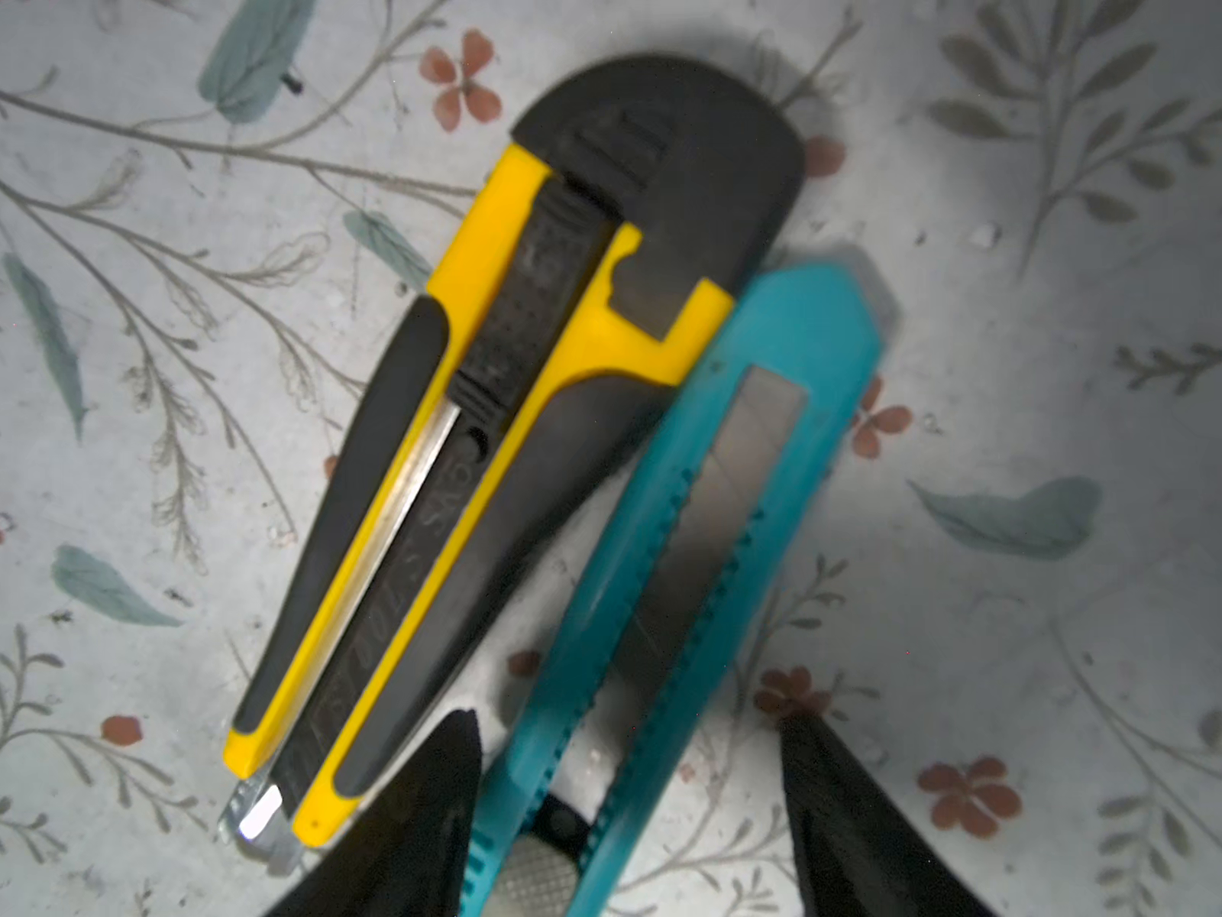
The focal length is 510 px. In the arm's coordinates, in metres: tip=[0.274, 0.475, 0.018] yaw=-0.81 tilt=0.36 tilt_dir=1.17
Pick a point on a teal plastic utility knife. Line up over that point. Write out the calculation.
Teal plastic utility knife: pixel (719, 516)
Going straight down, the gripper lands at: (627, 741)
Gap right in the picture ~ 0.016 m
Gap up in the picture ~ 0.039 m
Picture right, in the arm's axes = (cos(yaw), sin(yaw)) = (cos(-0.81), sin(-0.81)) = (0.689, -0.724)
Picture up, in the arm's axes = (-sin(yaw), cos(yaw)) = (0.724, 0.689)
Move = gap right * picture right + gap up * picture up = 0.016 * (0.689, -0.724) + 0.039 * (0.724, 0.689) = (0.039, 0.015) m
Goal = tip + move = (0.274, 0.475) + (0.039, 0.015) = (0.313, 0.490) m
Length of the move = sqrt(0.039**2 + 0.015**2) = 0.042 m
Lined up to begin with (within 0.02 m)? 0.042 >= 0.02, so no
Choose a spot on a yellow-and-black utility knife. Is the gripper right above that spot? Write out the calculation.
Yellow-and-black utility knife: pixel (483, 380)
Going straight down, the gripper lands at: (627, 741)
Gap right in the picture ~ -0.019 m
Gap up in the picture ~ 0.061 m
Picture right, in the arm's axes = (cos(yaw), sin(yaw)) = (cos(-0.81), sin(-0.81)) = (0.689, -0.724)
Picture up, in the arm's axes = (-sin(yaw), cos(yaw)) = (0.724, 0.689)
Move = gap right * picture right + gap up * picture up = -0.019 * (0.689, -0.724) + 0.061 * (0.724, 0.689) = (0.031, 0.056) m
Goal = tip + move = (0.274, 0.475) + (0.031, 0.056) = (0.305, 0.531) m
Length of the move = sqrt(0.031**2 + 0.056**2) = 0.064 m
Lined up (within 0.02 m)? 0.064 >= 0.02, so no
